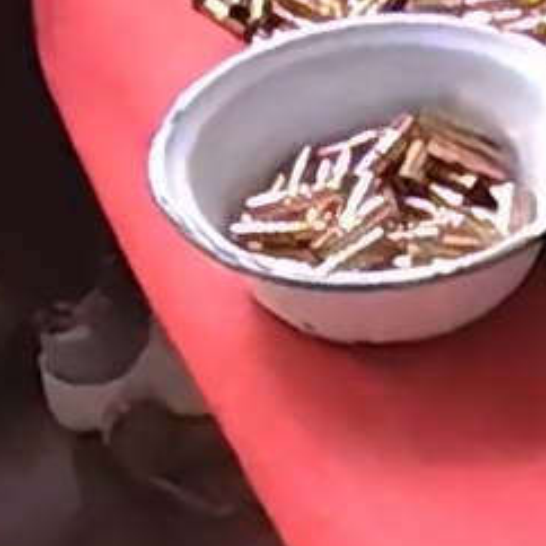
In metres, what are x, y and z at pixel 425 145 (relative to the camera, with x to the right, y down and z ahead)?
(0.067, -0.056, 0.611)

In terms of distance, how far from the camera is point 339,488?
0.513 metres

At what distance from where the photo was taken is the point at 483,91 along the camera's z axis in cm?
60.9

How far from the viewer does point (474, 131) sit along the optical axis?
612mm

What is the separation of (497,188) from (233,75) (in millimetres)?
122

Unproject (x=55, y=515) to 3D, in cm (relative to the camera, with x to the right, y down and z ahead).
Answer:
(-18.1, 20.3, 119.4)

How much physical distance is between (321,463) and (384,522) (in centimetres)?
4.3

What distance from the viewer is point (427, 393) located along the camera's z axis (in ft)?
1.753

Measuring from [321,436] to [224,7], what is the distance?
0.334 meters

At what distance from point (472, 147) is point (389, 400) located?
13.7cm

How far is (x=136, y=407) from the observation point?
1131 millimetres

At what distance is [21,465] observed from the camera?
1.225 m

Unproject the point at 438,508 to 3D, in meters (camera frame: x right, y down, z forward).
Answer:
(0.058, 0.083, 0.491)

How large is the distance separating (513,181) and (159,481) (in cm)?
63.3

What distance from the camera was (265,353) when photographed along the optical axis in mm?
567

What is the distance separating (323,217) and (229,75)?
7.3 cm

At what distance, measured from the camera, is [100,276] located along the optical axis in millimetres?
1082

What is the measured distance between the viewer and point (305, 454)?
0.534 meters
